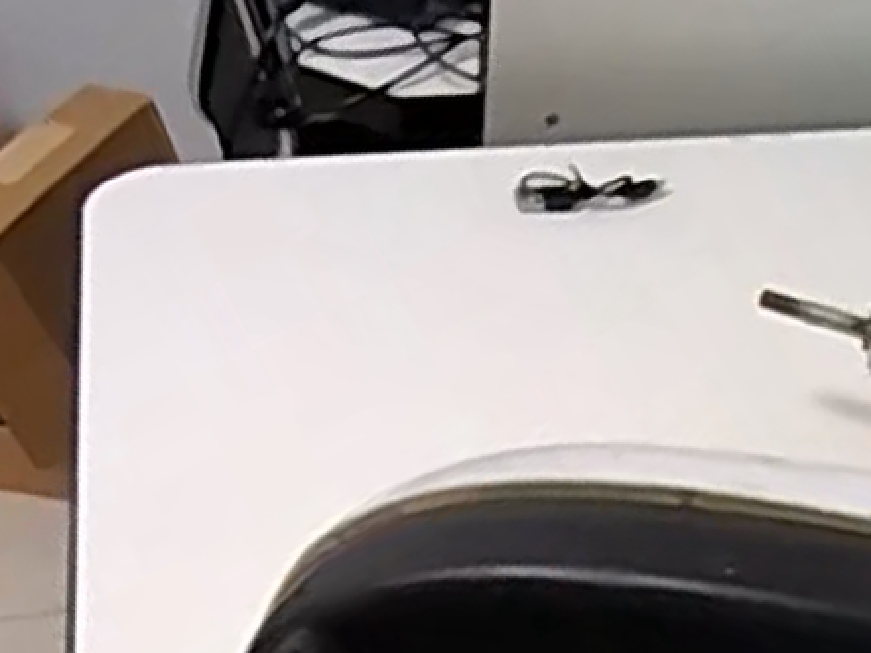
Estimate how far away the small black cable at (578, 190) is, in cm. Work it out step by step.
Endpoints: (513, 193), (664, 185)
True size ≈ 7.1 cm
Size in pixels = sqrt((664 - 513)^2 + (193 - 185)^2) = 151 px
Focal length ≈ 1440 px
Distance = focal length * true size / size in pixels = 1440 * 7.1 / 151 = 67.7 cm
